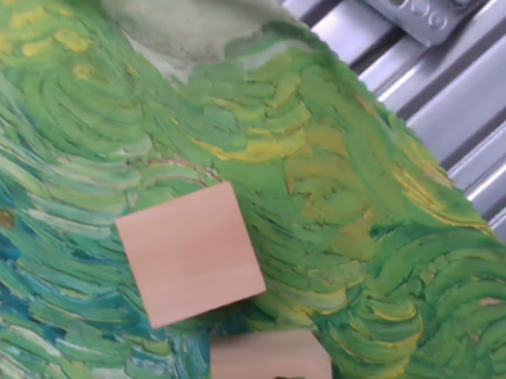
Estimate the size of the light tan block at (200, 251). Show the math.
True size ≈ 6.0 cm
Edge pixels: (133, 275), (248, 235)
Size in the image = √((248 - 133)² + (275 - 235)²) = 122 px
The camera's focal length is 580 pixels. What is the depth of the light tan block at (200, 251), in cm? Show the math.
Distance = focal length × true size / size in the image = 580 × 6.0 / 122 = 28.5 cm
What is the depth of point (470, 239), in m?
0.347
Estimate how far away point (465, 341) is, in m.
0.348
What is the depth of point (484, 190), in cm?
34.9
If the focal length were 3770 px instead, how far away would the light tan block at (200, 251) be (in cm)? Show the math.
Distance = focal length × true size / size in the image = 3770 × 6.0 / 122 = 185.4 cm
